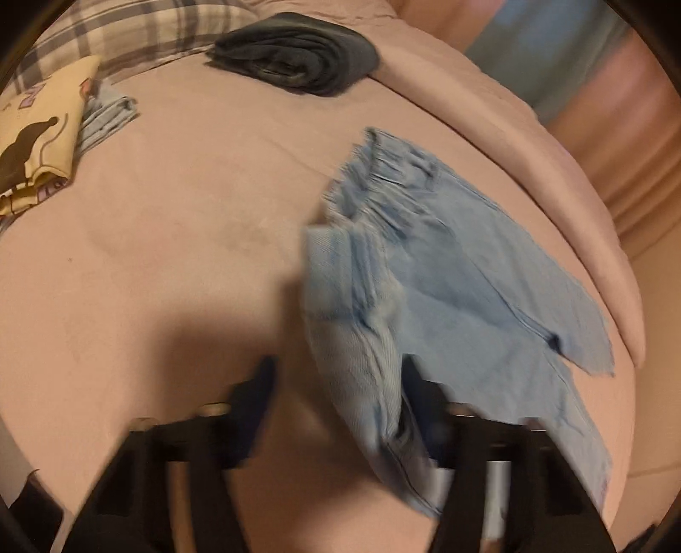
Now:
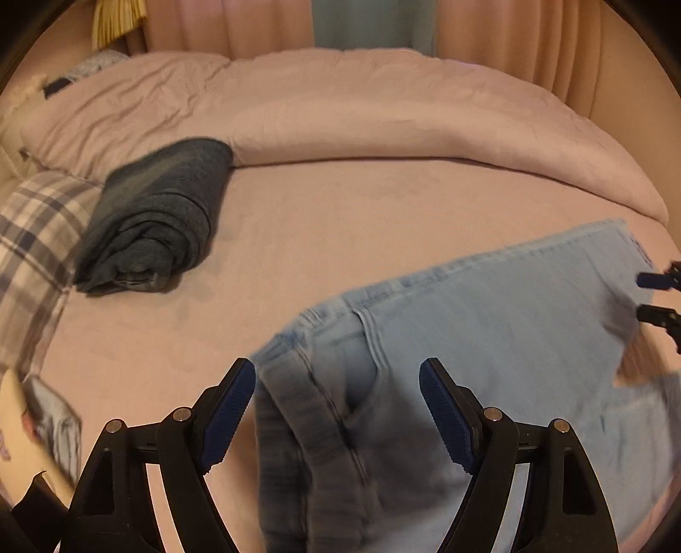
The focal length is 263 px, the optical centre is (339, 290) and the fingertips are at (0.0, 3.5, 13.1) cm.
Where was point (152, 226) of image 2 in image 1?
[323, 49]
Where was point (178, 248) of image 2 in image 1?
[327, 74]
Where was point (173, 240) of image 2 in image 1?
[331, 67]
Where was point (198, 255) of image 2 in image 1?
[330, 91]
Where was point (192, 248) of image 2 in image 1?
[333, 82]
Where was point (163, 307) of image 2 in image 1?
[282, 95]
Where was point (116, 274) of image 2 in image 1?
[262, 58]
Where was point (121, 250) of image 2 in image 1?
[286, 46]
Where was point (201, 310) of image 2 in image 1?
[315, 113]
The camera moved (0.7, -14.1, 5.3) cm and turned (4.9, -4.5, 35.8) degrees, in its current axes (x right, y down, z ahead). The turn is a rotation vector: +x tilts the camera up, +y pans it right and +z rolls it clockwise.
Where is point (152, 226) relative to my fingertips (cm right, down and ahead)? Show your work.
In image 1: (323, 49)
Lens distortion: too large to triangulate
Estimated depth ~ 17.3 cm
Right of the camera ~ -15.6 cm
Down from the camera ~ -5.3 cm
From the fingertips = (right, down, depth) - fingertips = (-15.6, -5.3, 17.3) - (0.0, 3.5, 13.1) = (-15.6, -8.8, 4.2) cm
Between the fingers? no
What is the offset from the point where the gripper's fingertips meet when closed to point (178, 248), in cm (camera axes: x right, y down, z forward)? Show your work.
In image 1: (327, 74)
Lens distortion: too large to triangulate
Estimated depth ~ 19.2 cm
Right of the camera ~ -13.8 cm
Down from the camera ~ -3.6 cm
From the fingertips = (right, down, depth) - fingertips = (-13.8, -3.6, 19.2) - (0.0, 3.5, 13.1) = (-13.8, -7.1, 6.1) cm
Between the fingers? no
